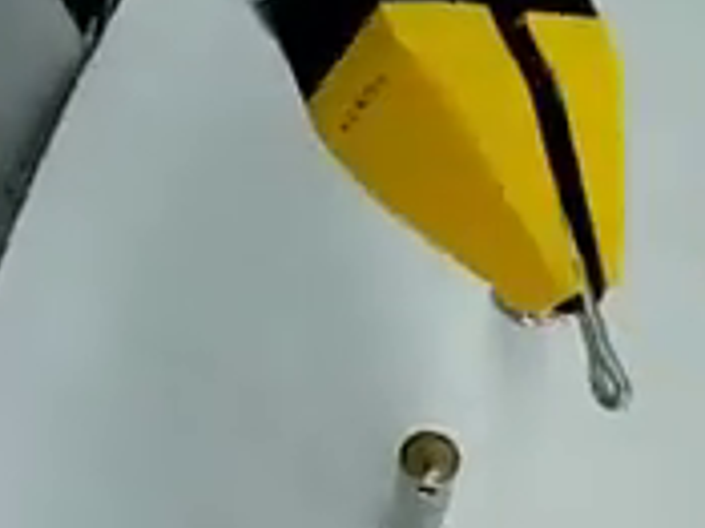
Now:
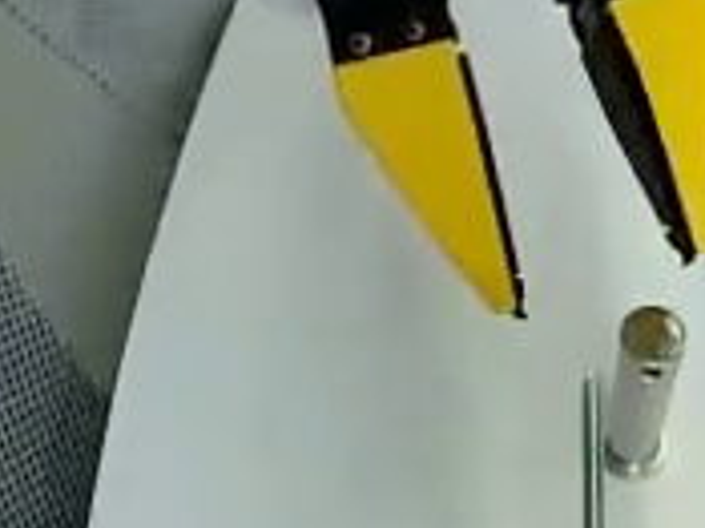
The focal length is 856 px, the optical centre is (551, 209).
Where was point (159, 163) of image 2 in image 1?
out of view
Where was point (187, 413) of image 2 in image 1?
[6, 475]
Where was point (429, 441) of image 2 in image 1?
[227, 526]
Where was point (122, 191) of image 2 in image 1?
out of view
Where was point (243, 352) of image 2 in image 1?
[61, 423]
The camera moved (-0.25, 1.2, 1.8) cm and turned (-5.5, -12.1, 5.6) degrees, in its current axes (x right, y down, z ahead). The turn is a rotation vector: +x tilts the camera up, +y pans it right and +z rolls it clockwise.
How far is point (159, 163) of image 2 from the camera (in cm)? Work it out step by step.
In image 1: out of view, so can't triangulate
Depth: about 30.6 cm
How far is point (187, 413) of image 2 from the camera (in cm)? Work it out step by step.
In image 1: (6, 475)
Lens distortion: too large to triangulate
Depth: about 22.2 cm
